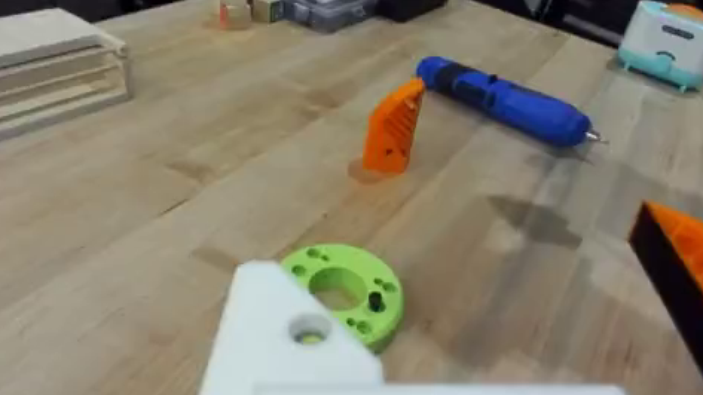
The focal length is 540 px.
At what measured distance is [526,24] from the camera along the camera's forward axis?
895 mm

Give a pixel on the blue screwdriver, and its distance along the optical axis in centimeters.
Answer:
(507, 95), 57.7 centimeters

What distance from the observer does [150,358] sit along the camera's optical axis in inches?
12.42

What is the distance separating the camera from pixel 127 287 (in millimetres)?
354

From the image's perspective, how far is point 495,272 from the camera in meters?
0.41

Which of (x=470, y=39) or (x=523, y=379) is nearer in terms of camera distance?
(x=523, y=379)

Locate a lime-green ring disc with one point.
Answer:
(344, 285)

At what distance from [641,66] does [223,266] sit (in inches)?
27.02

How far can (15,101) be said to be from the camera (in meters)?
0.48

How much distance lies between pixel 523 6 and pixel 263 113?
1718 millimetres

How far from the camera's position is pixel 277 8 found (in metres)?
0.73

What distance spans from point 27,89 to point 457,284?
1.296 feet

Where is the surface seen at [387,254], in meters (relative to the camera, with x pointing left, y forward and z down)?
(-0.027, 0.409, 0.043)

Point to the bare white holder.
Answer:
[283,349]

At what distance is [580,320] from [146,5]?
2812 millimetres

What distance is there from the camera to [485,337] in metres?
0.36

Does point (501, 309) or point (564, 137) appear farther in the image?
point (564, 137)

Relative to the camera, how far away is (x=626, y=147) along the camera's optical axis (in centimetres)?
59.7

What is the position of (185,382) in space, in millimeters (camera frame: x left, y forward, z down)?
(92, 306, 103)

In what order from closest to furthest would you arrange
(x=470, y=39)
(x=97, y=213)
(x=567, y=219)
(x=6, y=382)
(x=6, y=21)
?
1. (x=6, y=382)
2. (x=97, y=213)
3. (x=567, y=219)
4. (x=6, y=21)
5. (x=470, y=39)
